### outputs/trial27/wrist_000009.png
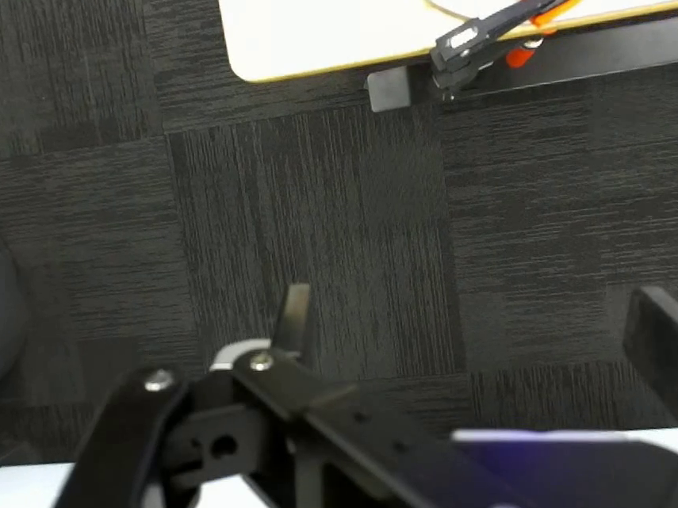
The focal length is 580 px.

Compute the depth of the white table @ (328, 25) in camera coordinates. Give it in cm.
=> 45 cm
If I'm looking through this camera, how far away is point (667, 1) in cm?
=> 40 cm
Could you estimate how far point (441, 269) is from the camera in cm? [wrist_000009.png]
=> 129 cm
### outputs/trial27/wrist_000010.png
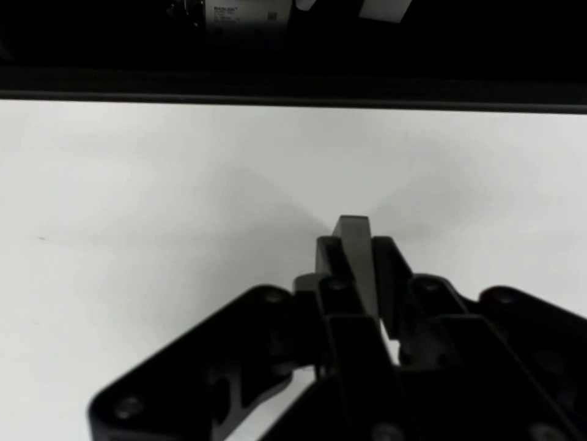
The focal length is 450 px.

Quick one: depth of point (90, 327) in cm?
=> 17 cm
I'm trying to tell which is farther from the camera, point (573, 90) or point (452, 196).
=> Point (573, 90)
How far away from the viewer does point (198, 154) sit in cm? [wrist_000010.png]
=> 21 cm
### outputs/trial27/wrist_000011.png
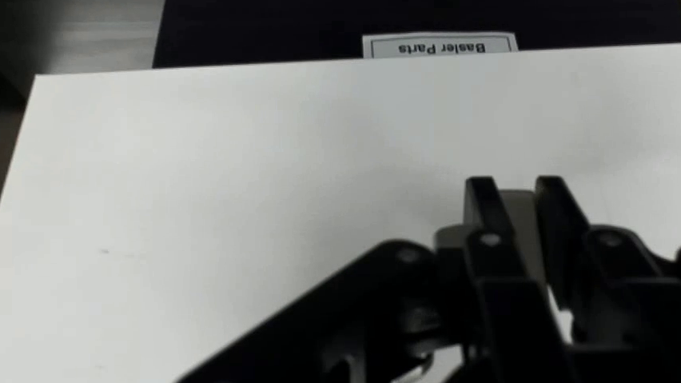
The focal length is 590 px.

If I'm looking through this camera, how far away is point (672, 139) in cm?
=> 20 cm
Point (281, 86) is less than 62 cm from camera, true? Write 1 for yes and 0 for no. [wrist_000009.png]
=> 0
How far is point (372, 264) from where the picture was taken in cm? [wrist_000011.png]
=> 12 cm
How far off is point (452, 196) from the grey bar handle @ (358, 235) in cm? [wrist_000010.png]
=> 7 cm
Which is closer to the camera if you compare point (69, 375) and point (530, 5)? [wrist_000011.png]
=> Point (69, 375)
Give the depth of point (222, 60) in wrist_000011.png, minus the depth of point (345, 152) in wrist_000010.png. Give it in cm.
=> 11 cm
